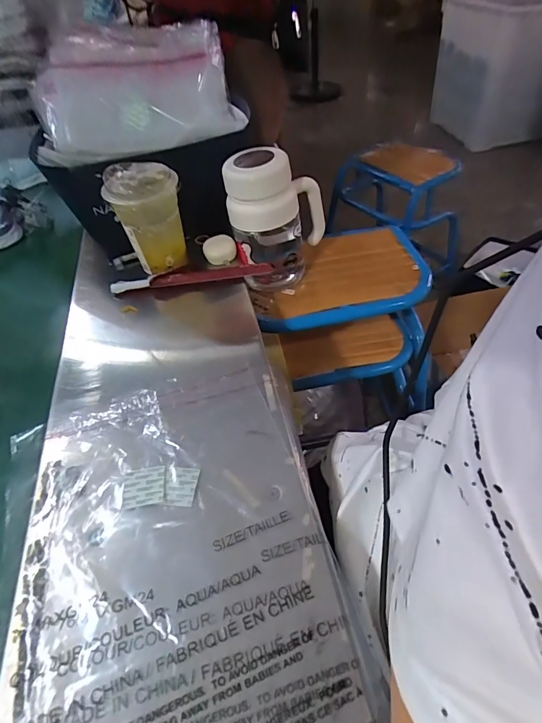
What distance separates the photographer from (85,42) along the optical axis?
0.624m

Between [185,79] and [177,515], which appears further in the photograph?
[185,79]

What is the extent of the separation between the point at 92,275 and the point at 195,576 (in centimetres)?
45.9

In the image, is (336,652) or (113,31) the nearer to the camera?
(336,652)

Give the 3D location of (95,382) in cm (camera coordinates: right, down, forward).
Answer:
(-19.5, 2.4, 43.9)

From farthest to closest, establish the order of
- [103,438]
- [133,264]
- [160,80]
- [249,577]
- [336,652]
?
1. [160,80]
2. [133,264]
3. [103,438]
4. [249,577]
5. [336,652]

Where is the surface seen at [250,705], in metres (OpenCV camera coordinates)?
(-0.013, 0.221, 0.253)

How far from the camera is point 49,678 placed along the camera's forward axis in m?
0.270

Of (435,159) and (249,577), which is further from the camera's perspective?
(435,159)

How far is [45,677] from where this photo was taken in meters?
0.270

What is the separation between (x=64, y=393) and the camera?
0.429 metres

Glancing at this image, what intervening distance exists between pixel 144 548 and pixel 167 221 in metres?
0.369

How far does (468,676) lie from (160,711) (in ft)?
0.721

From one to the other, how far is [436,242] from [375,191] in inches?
19.83

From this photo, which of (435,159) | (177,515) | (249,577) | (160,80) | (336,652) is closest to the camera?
(336,652)

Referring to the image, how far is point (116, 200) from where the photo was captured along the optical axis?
18.13 inches

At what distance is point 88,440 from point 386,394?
94.7 cm

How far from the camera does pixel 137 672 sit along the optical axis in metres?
0.267

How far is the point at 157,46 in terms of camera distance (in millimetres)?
657

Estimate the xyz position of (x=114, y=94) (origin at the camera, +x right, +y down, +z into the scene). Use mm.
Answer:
(-250, -427, 630)

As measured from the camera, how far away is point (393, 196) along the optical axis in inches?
50.88

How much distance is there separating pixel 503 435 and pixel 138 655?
284 mm

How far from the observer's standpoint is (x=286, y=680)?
0.853 ft
